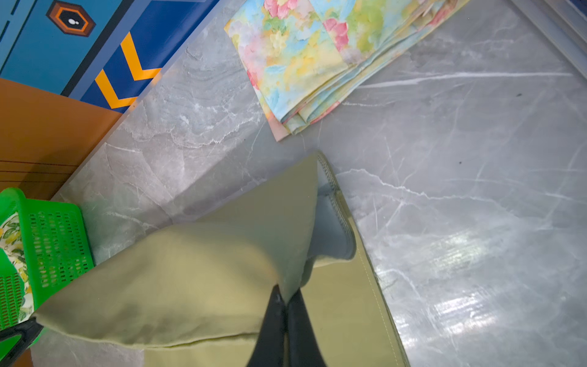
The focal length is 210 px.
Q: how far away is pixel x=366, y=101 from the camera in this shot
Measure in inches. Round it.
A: 9 in
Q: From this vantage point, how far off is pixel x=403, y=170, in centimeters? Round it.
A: 22 cm
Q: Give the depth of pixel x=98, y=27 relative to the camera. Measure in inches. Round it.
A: 12 in
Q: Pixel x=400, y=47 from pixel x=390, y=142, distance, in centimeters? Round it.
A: 9 cm
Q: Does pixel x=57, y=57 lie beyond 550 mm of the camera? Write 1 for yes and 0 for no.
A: 0
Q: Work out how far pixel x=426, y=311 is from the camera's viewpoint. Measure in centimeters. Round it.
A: 21 cm
